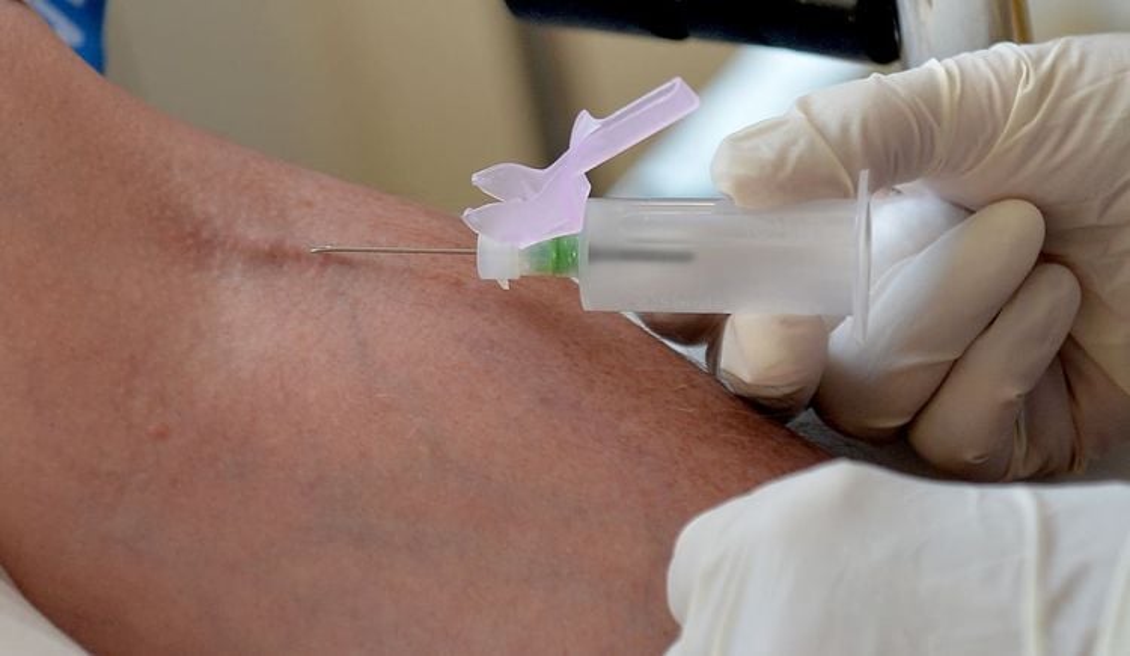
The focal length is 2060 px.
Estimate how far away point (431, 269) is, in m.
0.353
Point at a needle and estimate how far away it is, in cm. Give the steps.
Position in the image: (387, 251)
Opposite edges: (311, 249), (475, 252)
Size in the image = √((475 - 311)² + (252 - 249)²) = 164 px
Real size ≈ 2.8 cm
Distance = focal length · real size / size in the image = 2060 · 2.8 / 164 = 35.2 cm
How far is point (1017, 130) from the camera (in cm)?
33.0
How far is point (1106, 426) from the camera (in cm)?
34.3
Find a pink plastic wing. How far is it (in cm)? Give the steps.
Position in the image: (565, 175)
Opposite edges: (478, 232), (689, 88)
Size in the image = √((689 - 478)² + (232 - 88)²) = 255 px
Real size ≈ 4.0 cm
Distance = focal length · real size / size in the image = 2060 · 4.0 / 255 = 32.3 cm
